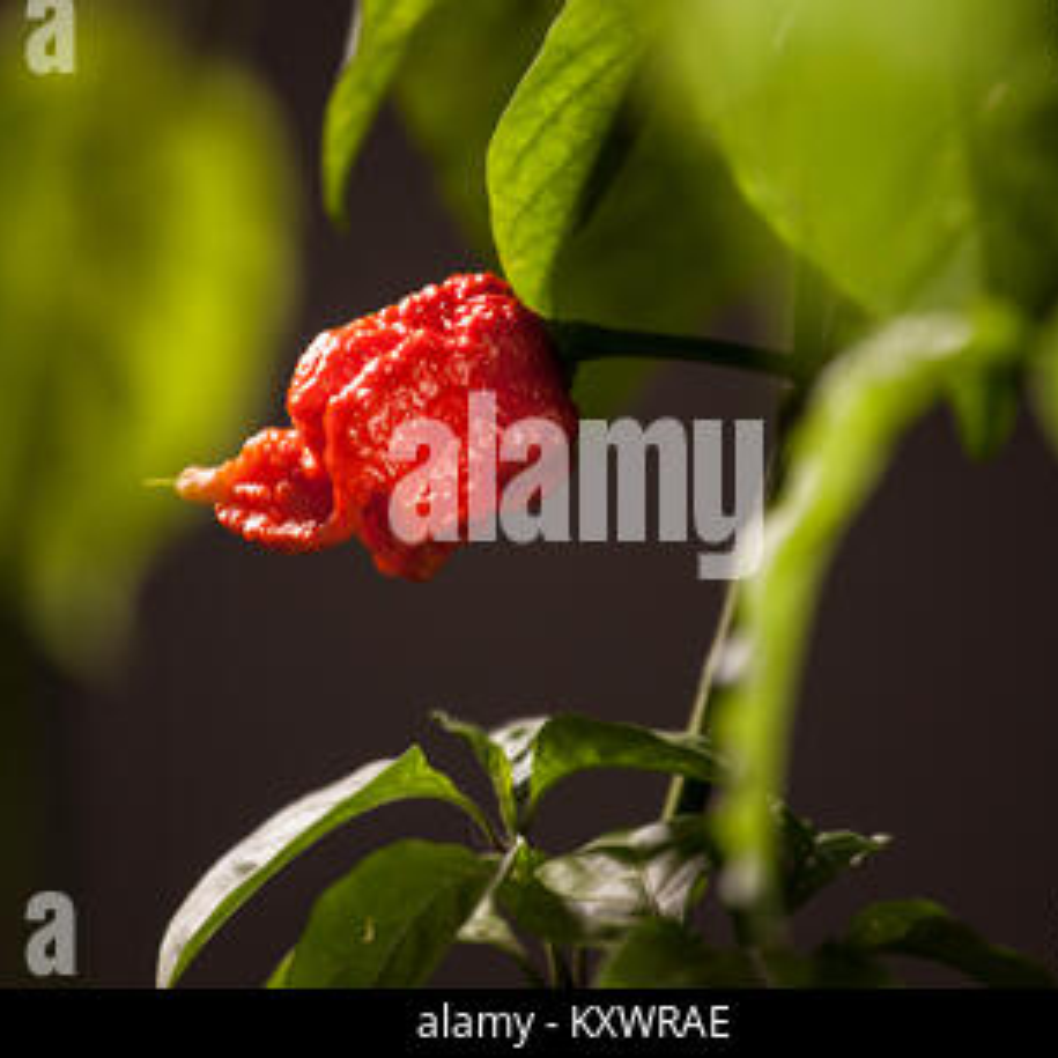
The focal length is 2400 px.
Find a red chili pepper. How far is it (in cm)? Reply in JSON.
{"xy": [376, 407], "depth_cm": 30.8}
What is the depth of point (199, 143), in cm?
25.4
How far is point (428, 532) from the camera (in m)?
0.310
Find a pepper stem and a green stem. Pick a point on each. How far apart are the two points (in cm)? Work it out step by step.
Pepper stem: pixel (664, 348), depth: about 31.2 cm
Green stem: pixel (789, 407), depth: about 32.3 cm
Gap in the image plane: about 1.9 cm
Depth gap = 32.3 - 31.2 = 1.1 cm
Straight-line distance = sqrt(gap in the image plane^2 + depth gap^2) = sqrt(1.9^2 + 1.1^2) = 2.2 cm
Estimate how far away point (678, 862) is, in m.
0.310
